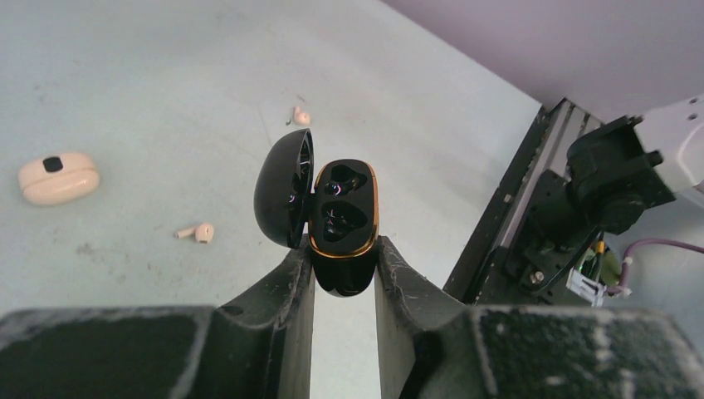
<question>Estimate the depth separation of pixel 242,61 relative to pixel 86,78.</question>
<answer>8.1 cm.</answer>
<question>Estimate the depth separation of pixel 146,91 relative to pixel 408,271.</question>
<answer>29.3 cm.</answer>
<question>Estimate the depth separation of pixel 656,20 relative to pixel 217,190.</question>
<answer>14.9 cm.</answer>
